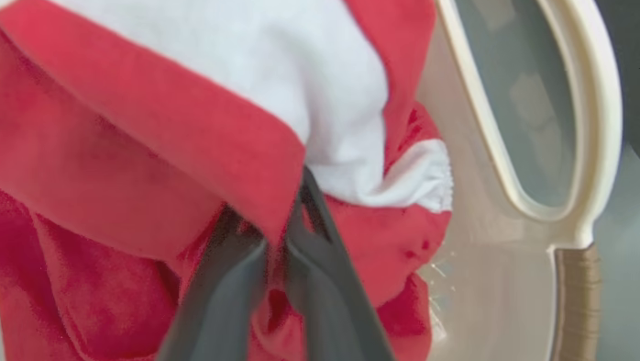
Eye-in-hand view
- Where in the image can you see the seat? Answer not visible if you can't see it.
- not visible
- What is the depth value of the basket at (598, 111)? Answer not visible if you can't see it.
- 13 cm
